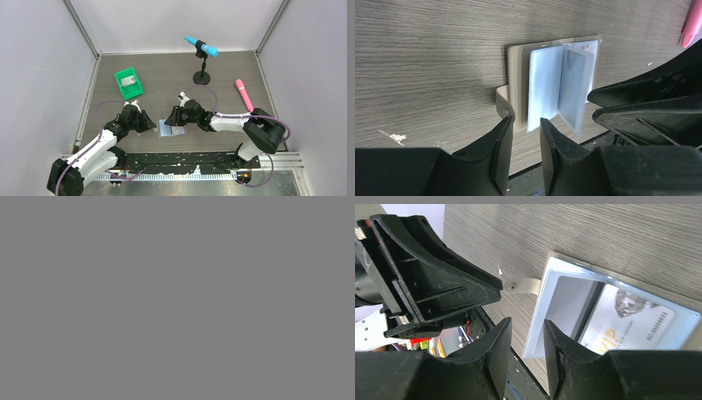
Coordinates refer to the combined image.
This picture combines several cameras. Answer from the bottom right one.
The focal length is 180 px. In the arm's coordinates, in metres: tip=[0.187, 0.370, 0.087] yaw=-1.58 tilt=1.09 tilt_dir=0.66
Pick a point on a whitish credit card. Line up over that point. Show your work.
Whitish credit card: at (629, 322)
Where the gripper would land: (577, 313)
Gap right in the picture ~ 0.058 m
Gap up in the picture ~ 0.001 m
Picture right, in the arm's axes = (cos(yaw), sin(yaw)) = (cos(-1.58), sin(-1.58)) = (-0.009, -1.000)
Picture up, in the arm's axes = (-sin(yaw), cos(yaw)) = (1.000, -0.009)
Move = gap right * picture right + gap up * picture up = 0.058 * (-0.009, -1.000) + 0.001 * (1.000, -0.009) = (0.000, -0.058) m
Target = tip + move = (0.187, 0.370) + (0.000, -0.058) = (0.187, 0.312) m
Distance to move = sqrt(0.000**2 + (-0.058)**2) = 0.058 m
Lined up before moving (within 0.02 m)? 0.058 >= 0.02, so no
